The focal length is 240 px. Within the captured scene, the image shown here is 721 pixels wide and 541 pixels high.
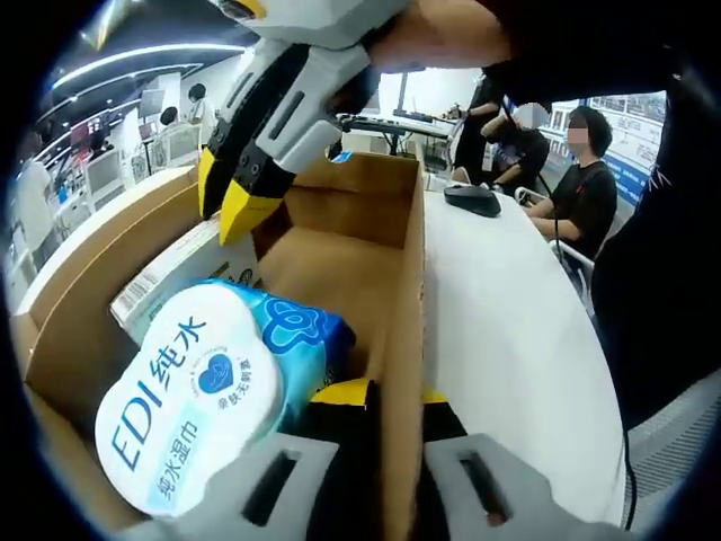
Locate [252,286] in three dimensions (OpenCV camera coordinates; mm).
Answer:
(-100, 10, 178)

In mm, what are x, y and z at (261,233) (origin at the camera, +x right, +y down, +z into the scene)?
(-118, -43, 228)

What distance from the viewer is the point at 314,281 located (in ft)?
0.629

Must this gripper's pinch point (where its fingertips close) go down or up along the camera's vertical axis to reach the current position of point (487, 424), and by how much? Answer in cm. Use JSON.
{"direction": "down", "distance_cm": 4.0}

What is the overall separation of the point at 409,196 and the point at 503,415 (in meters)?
0.191

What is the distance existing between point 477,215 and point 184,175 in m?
0.437

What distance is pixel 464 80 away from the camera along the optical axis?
6.429 ft

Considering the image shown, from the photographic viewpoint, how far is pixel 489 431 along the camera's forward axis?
0.107 meters

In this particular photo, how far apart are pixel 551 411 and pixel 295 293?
21.5cm

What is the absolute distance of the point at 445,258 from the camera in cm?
23.8

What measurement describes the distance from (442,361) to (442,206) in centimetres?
26.5

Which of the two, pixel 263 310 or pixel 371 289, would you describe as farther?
pixel 371 289

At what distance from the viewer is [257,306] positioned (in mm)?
99

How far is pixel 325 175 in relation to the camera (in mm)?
210

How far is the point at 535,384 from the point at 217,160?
0.260 m

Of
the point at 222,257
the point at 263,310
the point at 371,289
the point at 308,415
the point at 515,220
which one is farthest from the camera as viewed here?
the point at 515,220

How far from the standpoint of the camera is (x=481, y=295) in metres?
0.199

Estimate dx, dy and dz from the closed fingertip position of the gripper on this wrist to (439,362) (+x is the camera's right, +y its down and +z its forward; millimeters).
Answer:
(46, 7, 21)

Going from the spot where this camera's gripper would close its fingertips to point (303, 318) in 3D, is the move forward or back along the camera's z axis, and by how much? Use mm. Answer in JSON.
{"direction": "back", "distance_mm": 24}

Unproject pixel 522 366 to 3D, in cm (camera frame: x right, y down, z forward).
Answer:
(11.0, 6.8, 14.2)

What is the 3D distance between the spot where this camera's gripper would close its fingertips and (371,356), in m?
0.019

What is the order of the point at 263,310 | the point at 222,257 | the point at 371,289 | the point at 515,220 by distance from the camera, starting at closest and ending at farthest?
the point at 263,310
the point at 222,257
the point at 371,289
the point at 515,220

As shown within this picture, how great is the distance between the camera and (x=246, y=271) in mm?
159

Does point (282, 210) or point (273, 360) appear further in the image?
point (282, 210)

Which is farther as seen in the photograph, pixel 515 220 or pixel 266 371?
pixel 515 220

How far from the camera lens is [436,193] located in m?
0.391

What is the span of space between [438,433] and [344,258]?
0.175m
